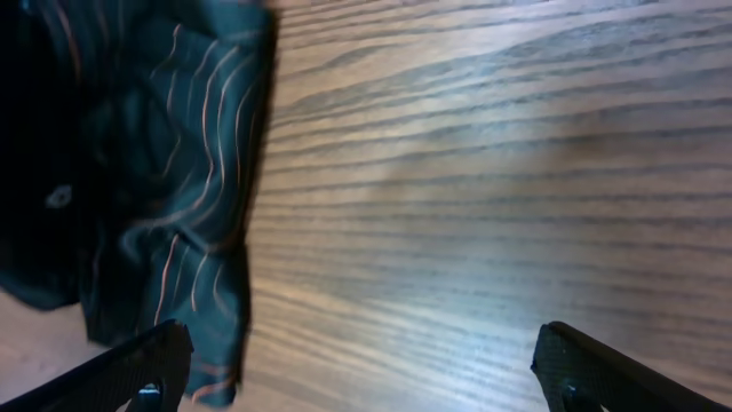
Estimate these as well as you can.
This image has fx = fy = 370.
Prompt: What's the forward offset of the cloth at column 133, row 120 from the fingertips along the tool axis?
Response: 0.14 m

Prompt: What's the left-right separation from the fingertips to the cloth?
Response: left by 0.13 m

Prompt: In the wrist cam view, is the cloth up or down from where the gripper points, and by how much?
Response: up by 0.03 m

